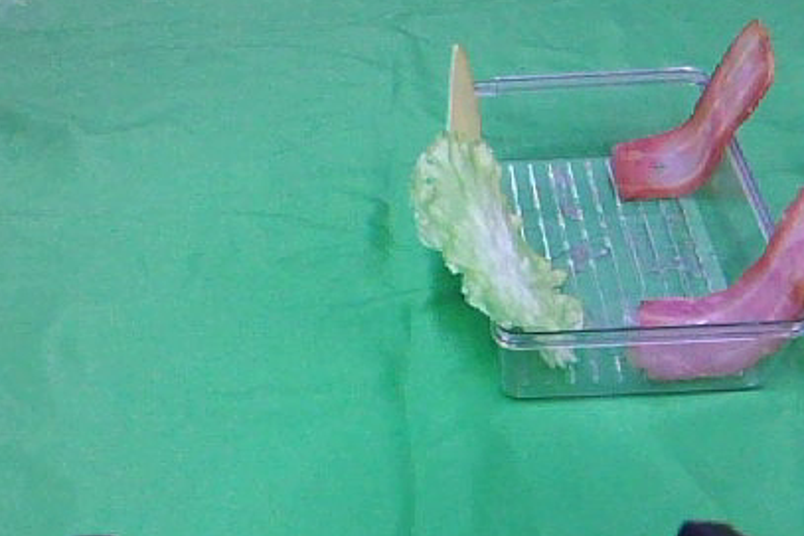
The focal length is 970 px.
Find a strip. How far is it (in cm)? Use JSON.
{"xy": [664, 165], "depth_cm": 54.2}
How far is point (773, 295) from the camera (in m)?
0.43
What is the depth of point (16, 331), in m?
0.49
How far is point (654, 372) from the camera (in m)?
0.43
